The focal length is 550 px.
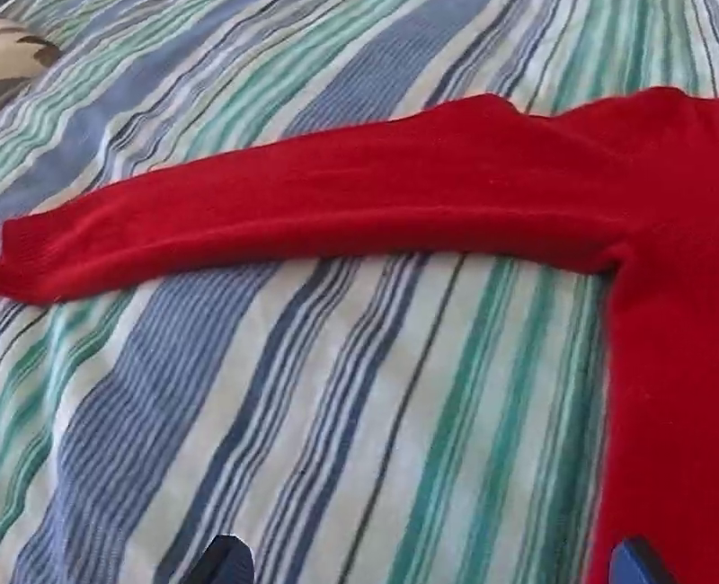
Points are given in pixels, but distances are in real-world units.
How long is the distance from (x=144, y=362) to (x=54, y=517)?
0.073 meters

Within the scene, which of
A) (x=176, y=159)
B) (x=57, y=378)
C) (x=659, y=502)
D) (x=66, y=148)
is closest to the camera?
(x=659, y=502)

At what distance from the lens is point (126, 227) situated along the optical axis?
0.879ft

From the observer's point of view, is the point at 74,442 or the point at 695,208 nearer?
the point at 74,442

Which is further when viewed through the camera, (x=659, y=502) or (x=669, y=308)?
(x=669, y=308)

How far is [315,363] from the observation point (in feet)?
0.668

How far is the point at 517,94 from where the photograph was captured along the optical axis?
0.316 m

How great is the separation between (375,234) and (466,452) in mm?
101

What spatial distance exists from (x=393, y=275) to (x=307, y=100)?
159 millimetres

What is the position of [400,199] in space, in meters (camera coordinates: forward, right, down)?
(0.247, 0.018, -0.042)

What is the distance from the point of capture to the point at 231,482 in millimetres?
177

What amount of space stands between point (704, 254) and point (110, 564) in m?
0.270

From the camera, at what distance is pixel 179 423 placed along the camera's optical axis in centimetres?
19.4

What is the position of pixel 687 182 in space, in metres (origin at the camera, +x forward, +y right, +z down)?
(0.244, 0.163, -0.063)

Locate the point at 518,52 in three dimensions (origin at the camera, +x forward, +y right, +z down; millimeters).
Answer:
(361, 106, -176)

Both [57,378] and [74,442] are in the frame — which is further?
[57,378]

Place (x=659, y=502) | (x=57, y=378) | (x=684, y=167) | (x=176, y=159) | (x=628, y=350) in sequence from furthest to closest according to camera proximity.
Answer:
(x=176, y=159) → (x=684, y=167) → (x=57, y=378) → (x=628, y=350) → (x=659, y=502)

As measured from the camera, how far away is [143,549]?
16.3cm

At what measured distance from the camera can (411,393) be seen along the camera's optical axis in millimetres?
191

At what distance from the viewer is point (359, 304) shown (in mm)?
220

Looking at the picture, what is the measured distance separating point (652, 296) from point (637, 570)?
0.144 m

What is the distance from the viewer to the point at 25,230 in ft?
0.943

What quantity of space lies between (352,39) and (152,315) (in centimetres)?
26.5
